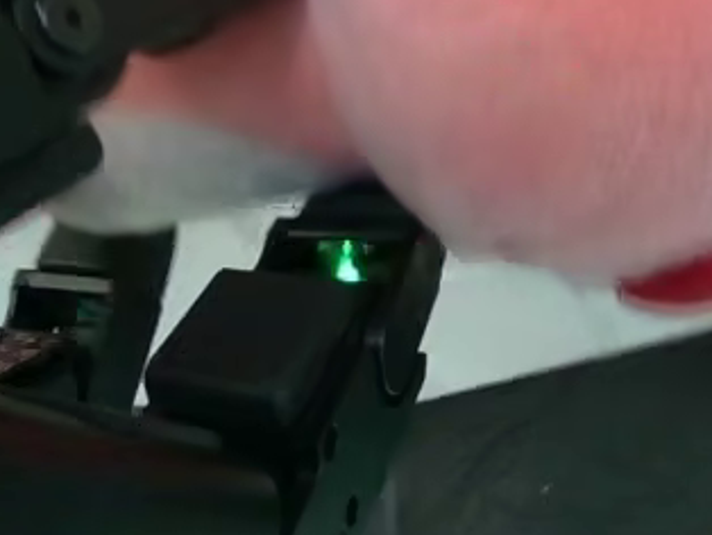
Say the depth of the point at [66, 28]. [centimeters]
It's roughly 7.9 cm from the lens.
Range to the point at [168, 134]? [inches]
About 4.4 in from the camera.
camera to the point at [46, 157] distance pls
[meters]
Somewhere near 0.084 m.
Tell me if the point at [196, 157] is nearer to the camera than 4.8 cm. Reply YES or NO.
NO
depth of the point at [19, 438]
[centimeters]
Somewhere near 6.5 cm.
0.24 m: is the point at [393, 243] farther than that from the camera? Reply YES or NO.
NO
